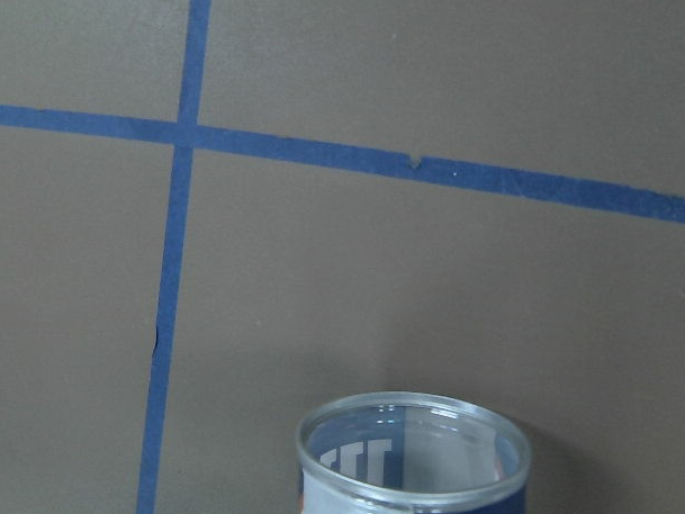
> Tell me the distance from the viewpoint to the spot at pixel (x=630, y=484).
7.6 inches
> I'd like the distance from the camera to the spot at pixel (x=71, y=216).
10.0 inches
> How far is the spot at pixel (x=440, y=241) from me, looking through this camera?
8.1 inches
> Which object has the greater depth, the spot at pixel (x=50, y=248) or the spot at pixel (x=684, y=260)?
the spot at pixel (x=50, y=248)
> Along the viewing direction, how far away is the spot at pixel (x=505, y=90)?
7.7 inches
> Tell me the distance between the camera and the spot at pixel (x=460, y=255).
8.0 inches
